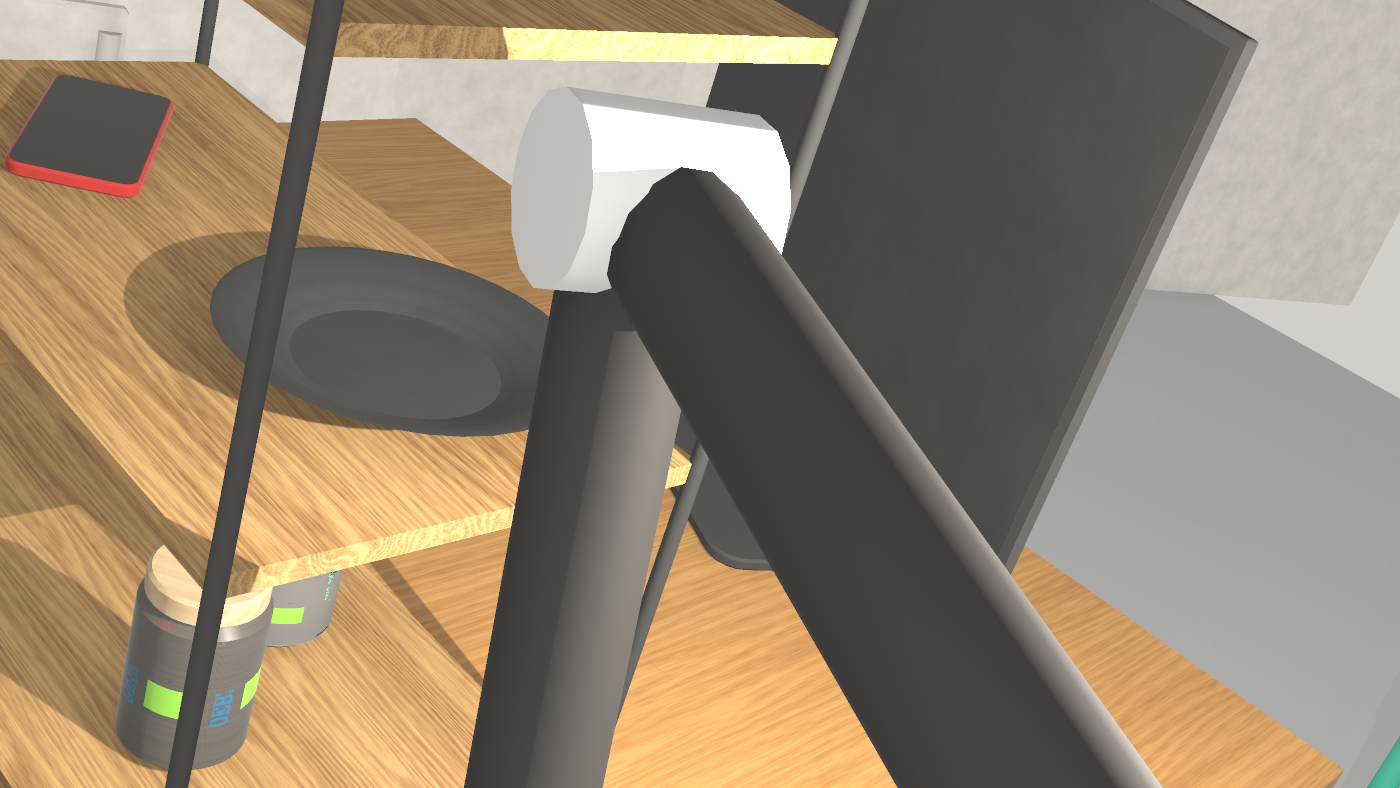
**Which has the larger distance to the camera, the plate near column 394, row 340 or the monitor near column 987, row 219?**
monitor

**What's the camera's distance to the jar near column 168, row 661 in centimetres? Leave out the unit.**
81

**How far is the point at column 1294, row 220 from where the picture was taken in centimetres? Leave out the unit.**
512

